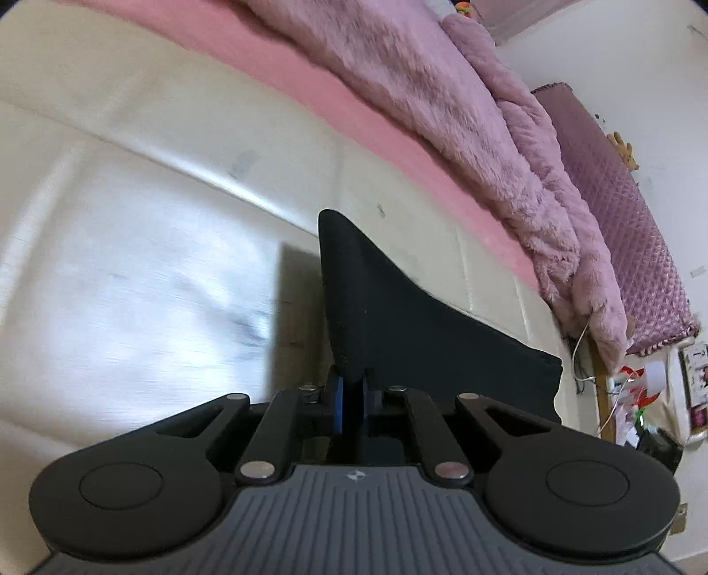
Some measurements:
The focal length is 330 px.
Looking at this photo, what's the depth of the pink sheet @ x=354, y=115? A rough figure will do.
14 in.
Depth estimate for the quilted purple cover @ x=629, y=230, please. A rough figure will do.
49 in.
Distance between the pink sheet @ x=354, y=115 and pixel x=405, y=502 please
A rough figure will do.
16 in.
Is the fluffy mauve blanket @ x=487, y=133 nearer to the camera than pixel x=526, y=127, or the other way round?
The fluffy mauve blanket @ x=487, y=133.
